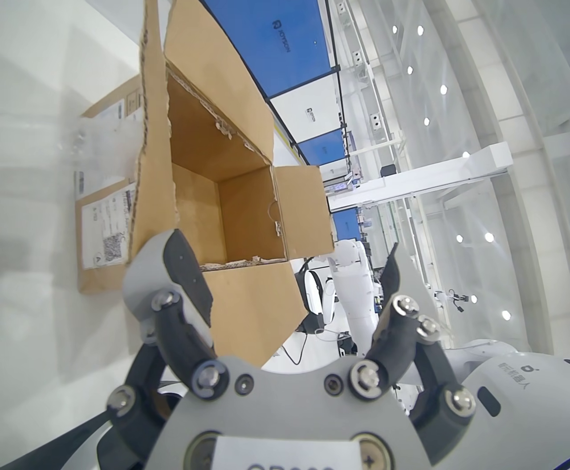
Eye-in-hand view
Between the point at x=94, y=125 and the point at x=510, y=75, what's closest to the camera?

The point at x=94, y=125.

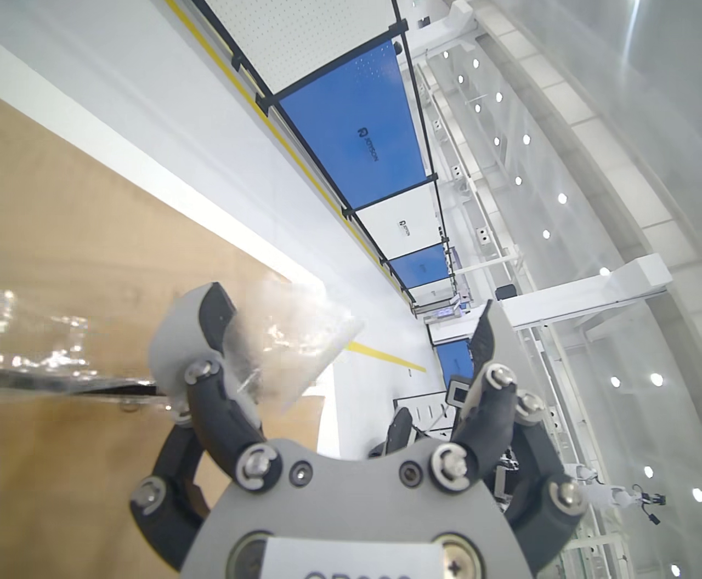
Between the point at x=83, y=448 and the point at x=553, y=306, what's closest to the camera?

The point at x=83, y=448.

